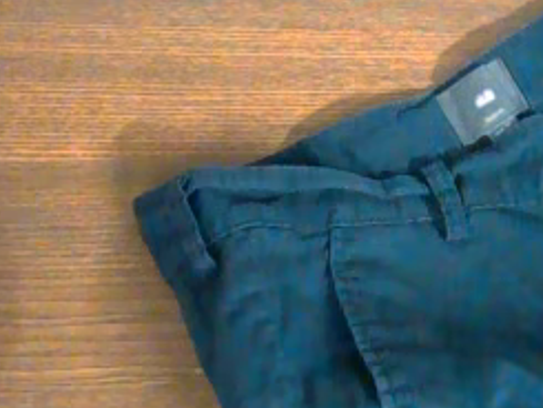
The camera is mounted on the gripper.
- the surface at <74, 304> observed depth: 324 millimetres
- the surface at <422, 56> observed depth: 375 millimetres
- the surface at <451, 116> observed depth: 351 millimetres
